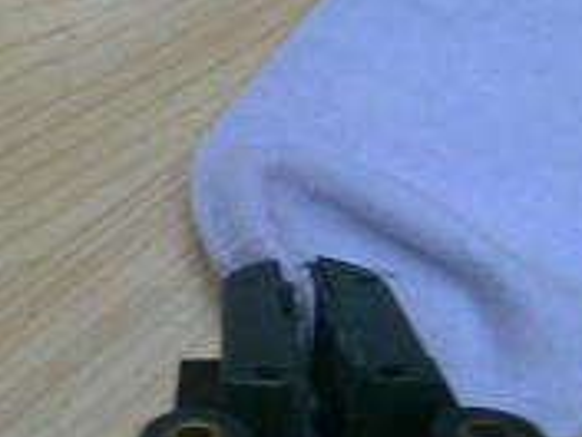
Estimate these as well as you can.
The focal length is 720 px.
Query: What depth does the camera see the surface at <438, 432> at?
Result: 7 centimeters.
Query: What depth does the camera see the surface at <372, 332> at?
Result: 8 centimeters.
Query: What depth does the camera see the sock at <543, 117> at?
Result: 13 centimeters.
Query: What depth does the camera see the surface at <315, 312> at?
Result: 9 centimeters.
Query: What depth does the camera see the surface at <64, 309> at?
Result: 11 centimeters.
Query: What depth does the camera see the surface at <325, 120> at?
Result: 12 centimeters.
